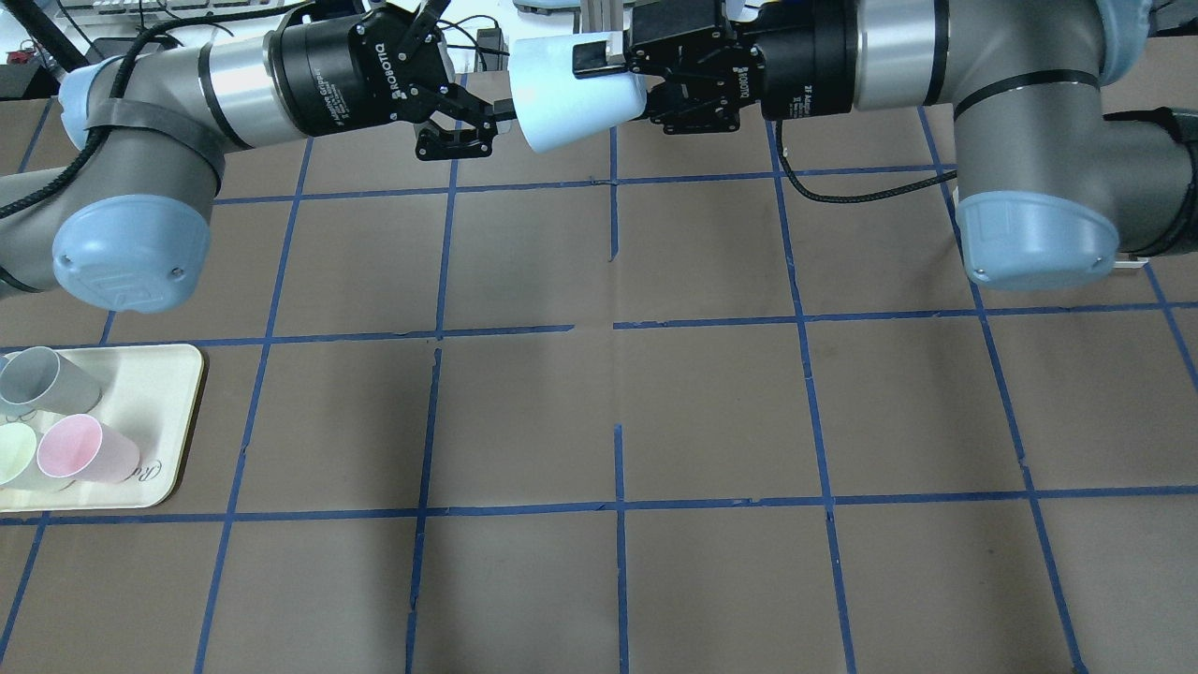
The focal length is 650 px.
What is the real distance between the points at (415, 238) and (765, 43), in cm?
67.6
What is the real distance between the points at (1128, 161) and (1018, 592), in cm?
56.5
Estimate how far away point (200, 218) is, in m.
0.425
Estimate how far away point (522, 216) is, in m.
0.970
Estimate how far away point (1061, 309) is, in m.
0.862
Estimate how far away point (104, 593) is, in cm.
77.9
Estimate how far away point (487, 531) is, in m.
0.781
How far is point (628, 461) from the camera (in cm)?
80.5
